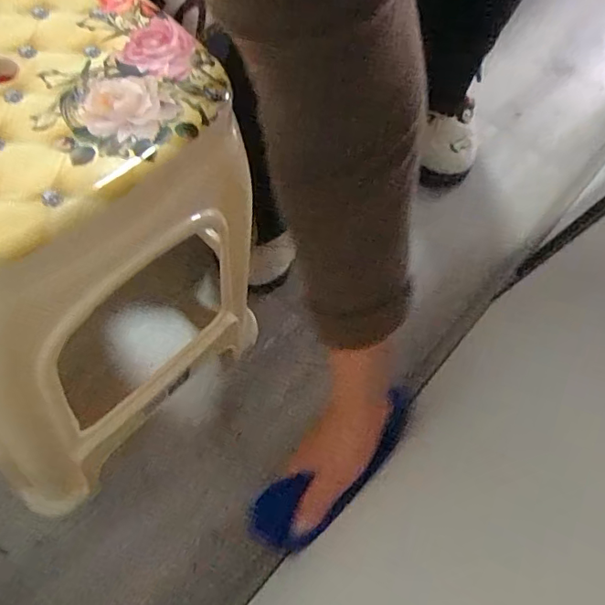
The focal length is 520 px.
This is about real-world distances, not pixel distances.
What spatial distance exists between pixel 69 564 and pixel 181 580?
5.33 inches

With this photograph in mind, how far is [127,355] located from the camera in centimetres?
71.8

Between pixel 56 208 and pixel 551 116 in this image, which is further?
pixel 551 116

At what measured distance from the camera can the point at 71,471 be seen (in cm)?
56.2

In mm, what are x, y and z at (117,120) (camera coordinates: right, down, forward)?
(-124, -123, 320)

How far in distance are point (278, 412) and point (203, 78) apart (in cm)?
52.1

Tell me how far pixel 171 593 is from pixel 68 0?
646 mm

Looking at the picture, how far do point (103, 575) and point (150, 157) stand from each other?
529 mm

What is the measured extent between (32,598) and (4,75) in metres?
0.561

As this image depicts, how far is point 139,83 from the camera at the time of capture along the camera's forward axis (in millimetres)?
337

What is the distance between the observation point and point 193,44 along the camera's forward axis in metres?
0.365

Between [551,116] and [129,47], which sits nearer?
[129,47]

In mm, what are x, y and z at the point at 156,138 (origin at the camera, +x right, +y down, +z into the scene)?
(-96, -108, 318)

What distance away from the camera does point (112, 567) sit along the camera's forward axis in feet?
2.010

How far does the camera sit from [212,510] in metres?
0.685

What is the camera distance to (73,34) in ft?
1.140

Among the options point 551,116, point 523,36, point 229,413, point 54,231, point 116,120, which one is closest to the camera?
point 54,231

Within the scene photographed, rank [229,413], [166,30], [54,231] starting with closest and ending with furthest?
[54,231], [166,30], [229,413]

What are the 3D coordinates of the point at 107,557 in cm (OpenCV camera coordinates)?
(-23.8, 30.3, 61.4)

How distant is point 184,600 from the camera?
63.6 centimetres

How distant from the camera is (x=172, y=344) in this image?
29.85 inches

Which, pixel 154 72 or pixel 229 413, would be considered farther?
pixel 229 413

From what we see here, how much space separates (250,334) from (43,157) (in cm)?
49.4
